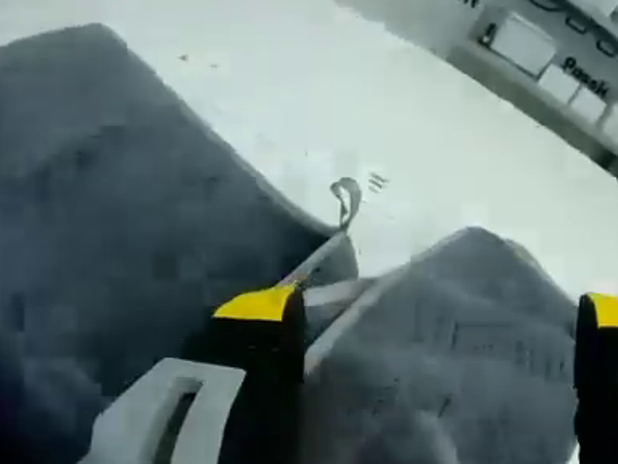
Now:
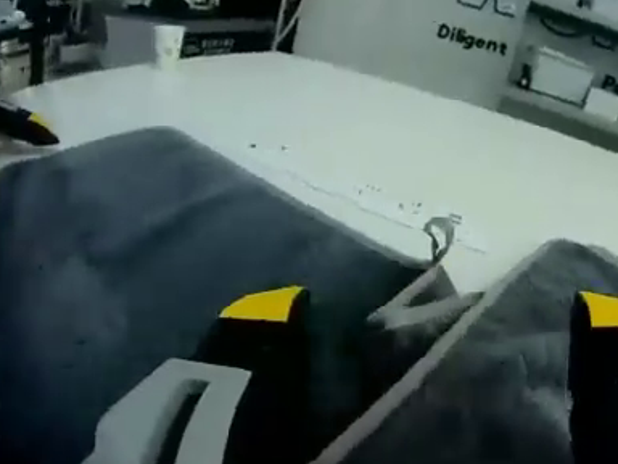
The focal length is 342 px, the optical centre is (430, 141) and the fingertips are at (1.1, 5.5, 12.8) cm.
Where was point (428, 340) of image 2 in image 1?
[322, 325]
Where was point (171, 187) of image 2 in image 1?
[89, 104]
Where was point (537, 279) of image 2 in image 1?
[446, 273]
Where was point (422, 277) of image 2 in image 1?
[325, 246]
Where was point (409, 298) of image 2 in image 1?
[311, 269]
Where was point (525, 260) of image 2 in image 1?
[436, 245]
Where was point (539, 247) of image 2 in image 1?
[453, 233]
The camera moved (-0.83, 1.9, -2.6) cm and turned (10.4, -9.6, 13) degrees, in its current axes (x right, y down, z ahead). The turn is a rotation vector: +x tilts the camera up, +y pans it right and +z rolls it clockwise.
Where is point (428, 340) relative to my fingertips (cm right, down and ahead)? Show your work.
Match in image 1: (322, 325)
Lens distortion: too large to triangulate
Estimated depth ~ 14.5 cm
Right of the camera ~ -0.1 cm
Down from the camera ~ 9.6 cm
From the fingertips = (right, down, depth) - fingertips = (-0.1, 9.6, 14.5) - (1.1, 5.5, 12.8) = (-1.2, 4.1, 1.7) cm
Between the fingers? no
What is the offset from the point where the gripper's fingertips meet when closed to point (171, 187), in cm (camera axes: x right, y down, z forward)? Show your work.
Match in image 1: (89, 104)
Lens distortion: large, but it mostly cancels out here
With the camera's turn undone = (89, 104) rotated by (-10.4, 9.6, -13) degrees = (190, 229)
Disparity in y = 229 - 187 = 42 px
Pixels from centre = 229 - 141 = 88 px
Depth = (focal length * move down - pixels from centre * move ahead) / disparity = (342 * 1.9 - 88 * (-2.6)) / 42 = (649.8 - (-228.8)) / 42 = 878.6 / 42 = 20.9 cm
Right of the camera ~ -20.3 cm
Down from the camera ~ 3.6 cm
From the fingertips = (right, down, depth) - fingertips = (-20.3, 3.6, 20.9) - (1.1, 5.5, 12.8) = (-21.4, -1.9, 8.1) cm
Between the fingers? no
